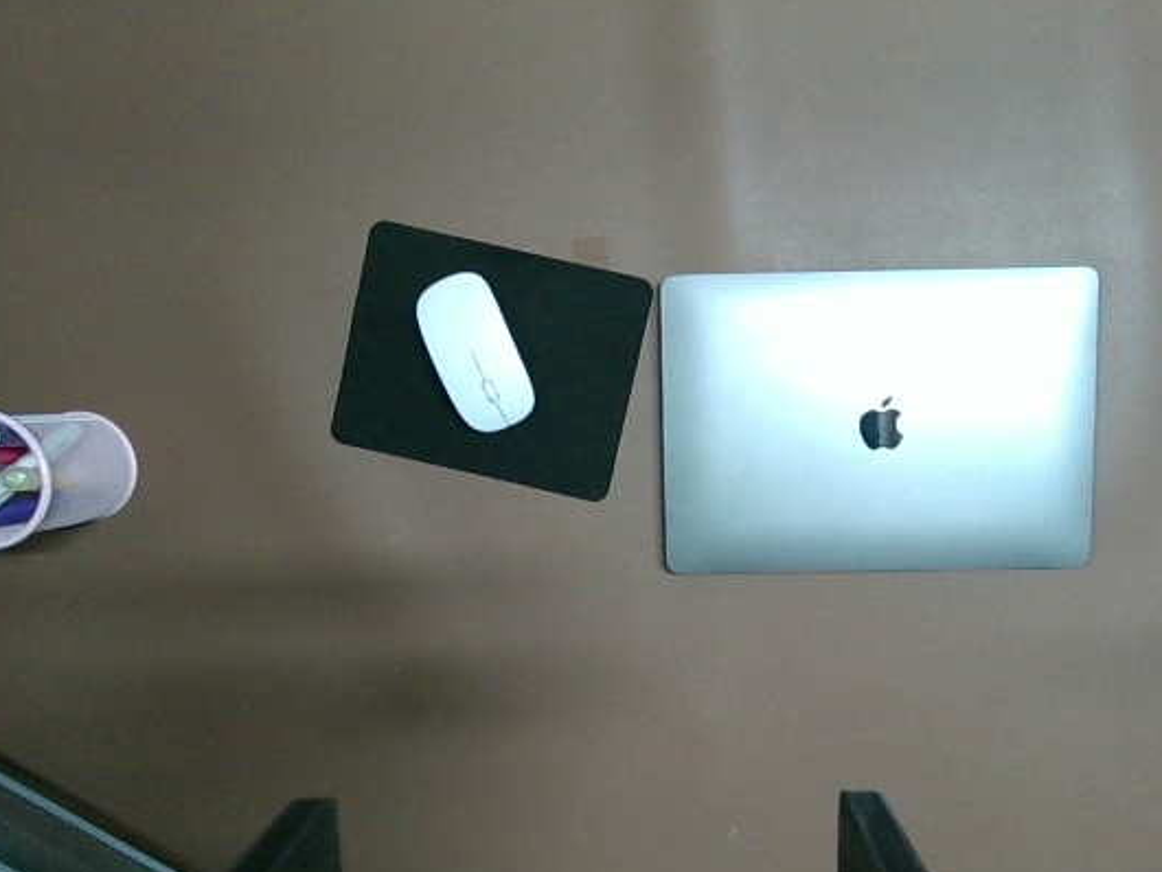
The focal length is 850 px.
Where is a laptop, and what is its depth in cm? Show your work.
Position in the image: (891, 417)
Endpoints: (662, 424), (1092, 416)
Span in the image = sqrt((1092 - 662)^2 + (424 - 416)^2) = 430 px
True span ≈ 30.1 cm
Distance = focal length * true span / span in the image = 850 * 30.1 / 430 = 59.5 cm
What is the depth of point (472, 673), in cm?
63.1
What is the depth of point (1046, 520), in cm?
59.9
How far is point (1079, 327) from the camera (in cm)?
58.6
